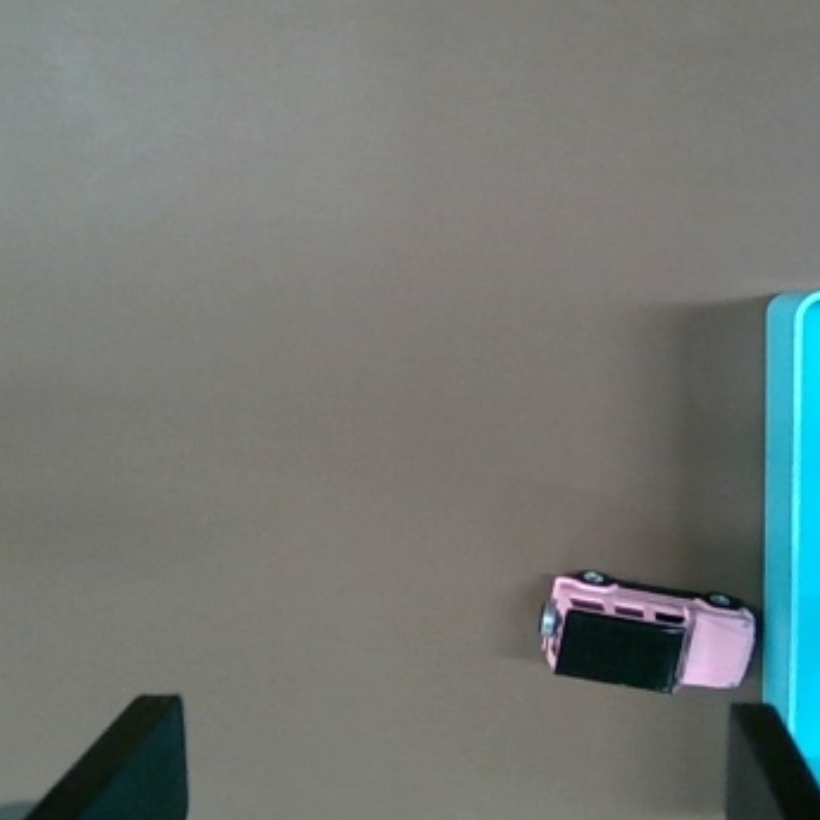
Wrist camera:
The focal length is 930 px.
<question>Which direction, right or left, would you tug the pink jeep toy to get it nearer the middle of the image?</question>
<answer>Left.</answer>
<question>If the pink jeep toy is the target, which direction of camera turn would worsen the aim, right or left?</question>
<answer>Left.</answer>
